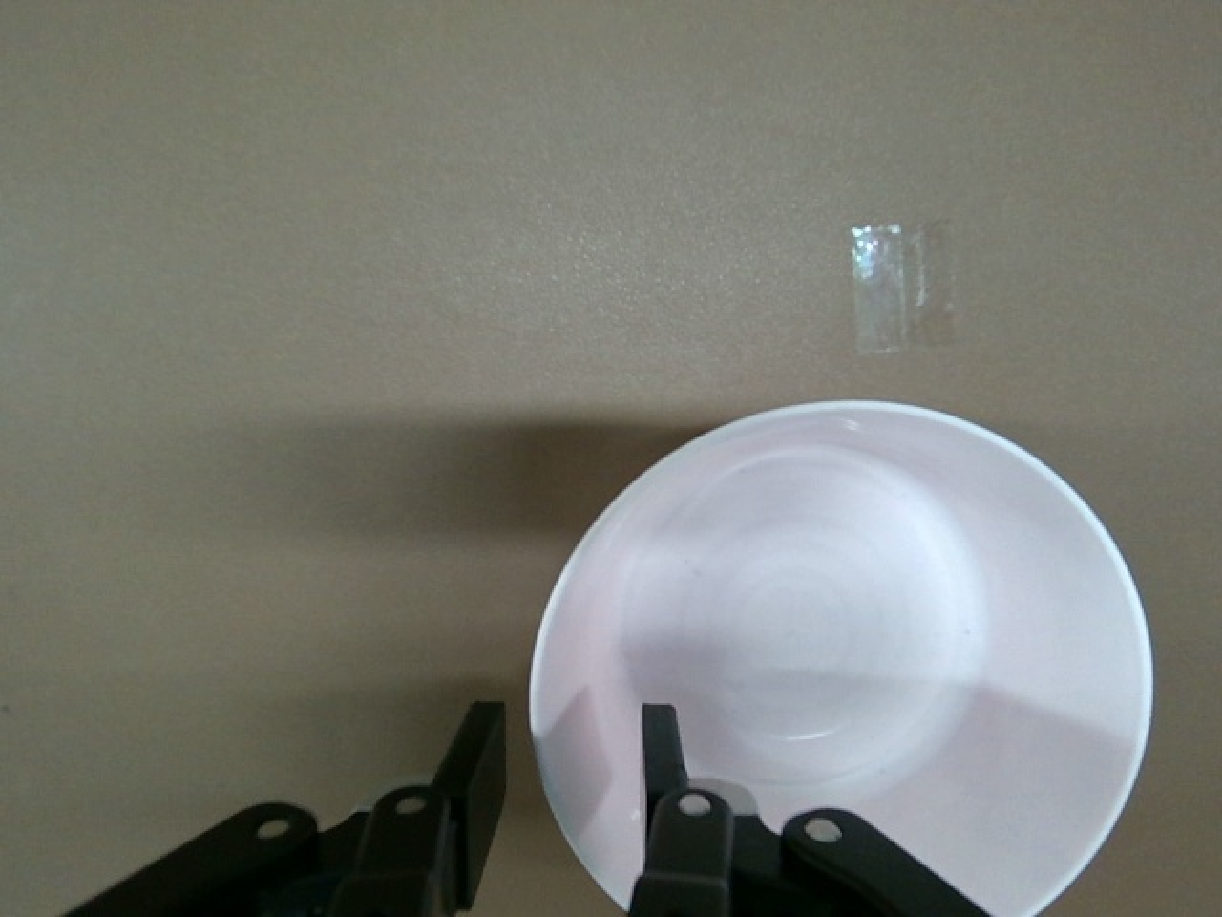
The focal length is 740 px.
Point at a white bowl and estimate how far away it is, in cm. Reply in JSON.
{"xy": [884, 616], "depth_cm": 18.6}
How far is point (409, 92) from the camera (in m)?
0.171
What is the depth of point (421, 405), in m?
0.182
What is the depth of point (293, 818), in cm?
11.1
